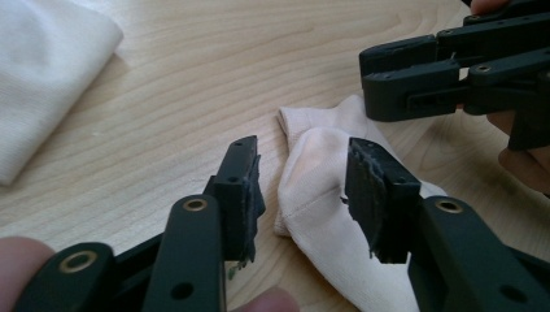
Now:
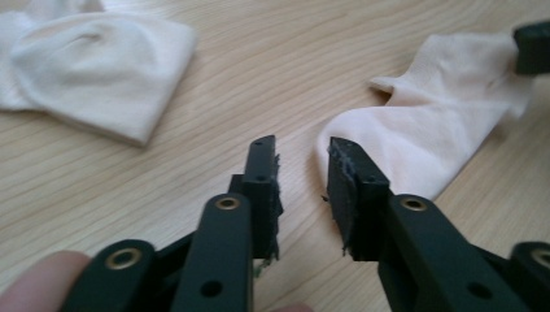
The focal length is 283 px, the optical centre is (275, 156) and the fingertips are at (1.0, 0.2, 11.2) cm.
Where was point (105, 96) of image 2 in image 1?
out of view
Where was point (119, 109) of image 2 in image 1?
out of view
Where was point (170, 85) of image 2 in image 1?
[66, 97]
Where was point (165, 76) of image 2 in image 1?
[58, 84]
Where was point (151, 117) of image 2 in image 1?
[25, 143]
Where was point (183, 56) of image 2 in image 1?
[94, 57]
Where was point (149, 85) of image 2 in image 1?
[28, 95]
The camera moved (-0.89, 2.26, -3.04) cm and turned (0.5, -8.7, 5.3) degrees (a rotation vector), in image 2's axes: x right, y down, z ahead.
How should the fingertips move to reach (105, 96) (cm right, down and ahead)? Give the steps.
Same point in image 1: out of view, so can't triangulate
Depth by eye ≈ 13.0 cm
Right of the camera = (x - centre x) * depth / focal length = (105 - 275) * 13.0 / 283 = -7.8 cm
Down from the camera = (y - centre y) * depth / focal length = (96 - 156) * 13.0 / 283 = -2.8 cm
Offset = (right, down, depth) - fingertips = (-7.8, -2.8, 13.0) - (1.0, 0.2, 11.2) = (-8.8, -3.0, 1.8) cm
Between the fingers? no
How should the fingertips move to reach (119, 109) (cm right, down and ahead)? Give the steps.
Same point in image 1: out of view, so can't triangulate
Depth by eye ≈ 13.0 cm
Right of the camera = (x - centre x) * depth / focal length = (119 - 275) * 13.0 / 283 = -7.2 cm
Down from the camera = (y - centre y) * depth / focal length = (109 - 156) * 13.0 / 283 = -2.2 cm
Offset = (right, down, depth) - fingertips = (-7.2, -2.2, 13.0) - (1.0, 0.2, 11.2) = (-8.2, -2.4, 1.8) cm
Between the fingers? no
